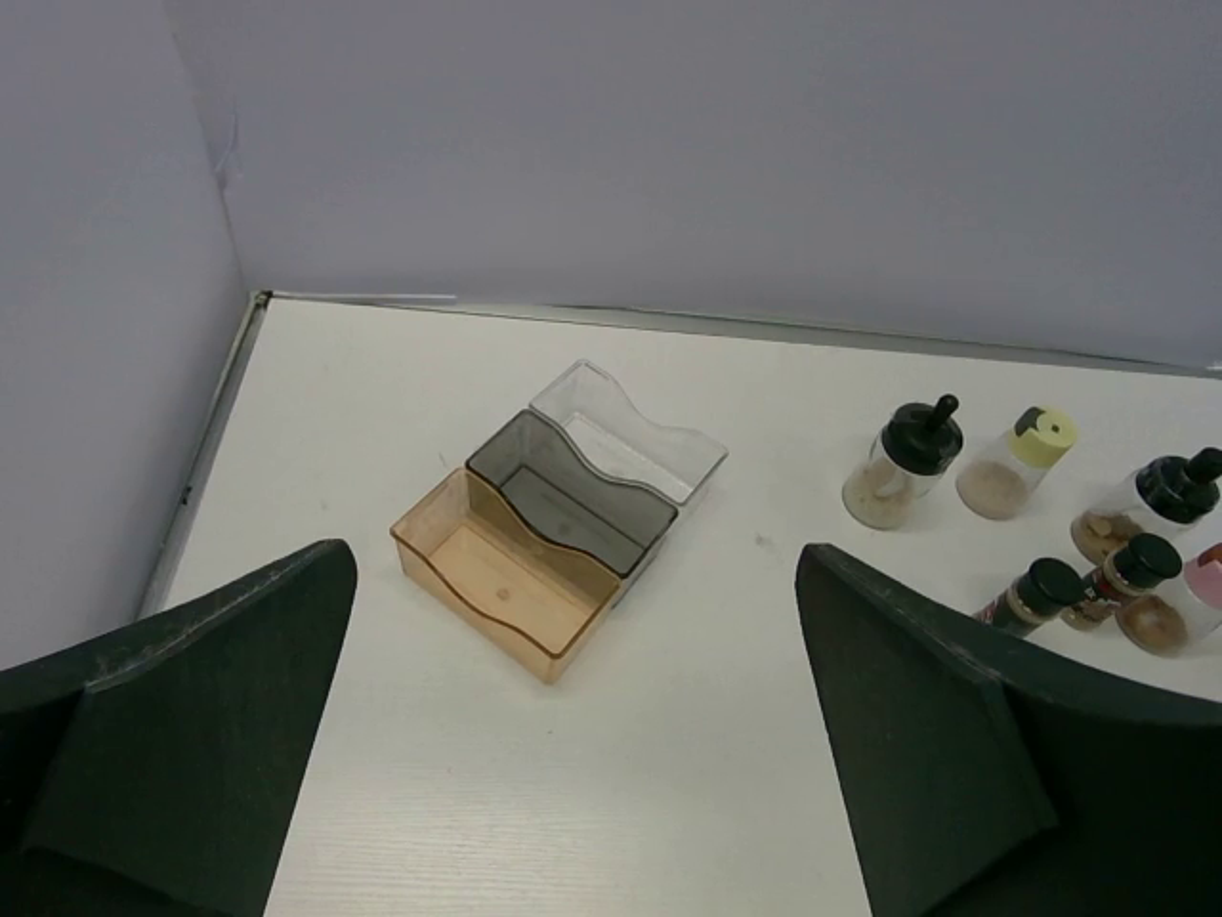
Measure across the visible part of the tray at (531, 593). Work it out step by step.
Actual size: about 8.8 cm
Edges: (464, 617), (530, 531)
Size in pixels = sqrt((530 - 464)^2 + (617 - 531)^2) = 108 px
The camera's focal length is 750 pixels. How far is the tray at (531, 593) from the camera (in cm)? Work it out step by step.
Distance = focal length * actual size / size in pixels = 750 * 8.8 / 108 = 61.1 cm
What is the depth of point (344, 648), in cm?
55.9
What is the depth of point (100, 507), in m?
0.550
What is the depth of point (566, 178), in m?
0.693
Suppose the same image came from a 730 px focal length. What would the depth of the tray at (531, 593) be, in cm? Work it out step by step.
Distance = focal length * actual size / size in pixels = 730 * 8.8 / 108 = 59.5 cm
